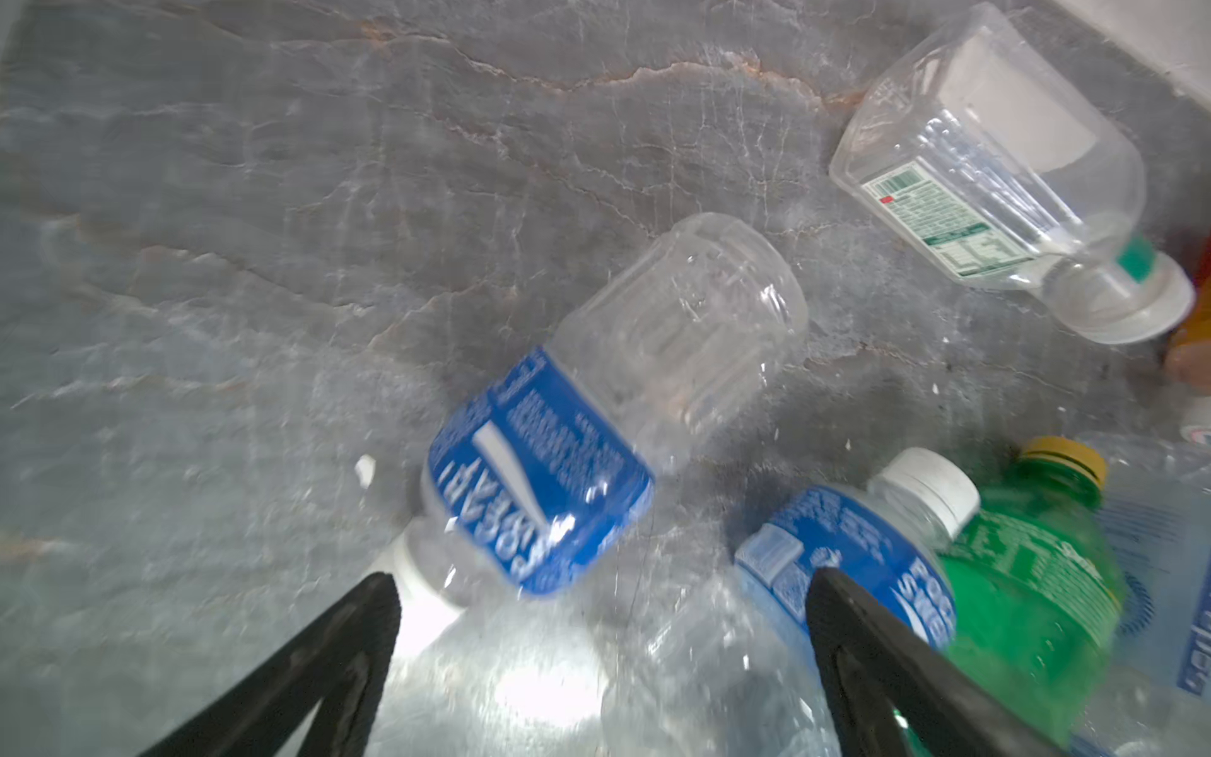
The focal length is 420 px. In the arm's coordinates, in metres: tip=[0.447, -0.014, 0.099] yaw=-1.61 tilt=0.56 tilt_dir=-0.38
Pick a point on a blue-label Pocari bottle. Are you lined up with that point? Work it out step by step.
Blue-label Pocari bottle: at (537, 472)
Spot straight below the gripper: (582, 555)
Gap right in the picture ≈ -0.013 m
Gap up in the picture ≈ 0.023 m
Picture right, in the arm's axes = (cos(yaw), sin(yaw)) = (cos(-1.61), sin(-1.61)) = (-0.039, -0.999)
Picture up, in the arm's axes = (-sin(yaw), cos(yaw)) = (0.999, -0.039)
Move = gap right · picture right + gap up · picture up = -0.013 · (-0.039, -0.999) + 0.023 · (0.999, -0.039) = (0.023, 0.012) m
New position = tip + move = (0.447, -0.014) + (0.023, 0.012) = (0.470, -0.002) m
Distance to move = √(0.023² + 0.012²) = 0.026 m
Lined up (within 0.02 m)? 0.026 ≥ 0.02, so no
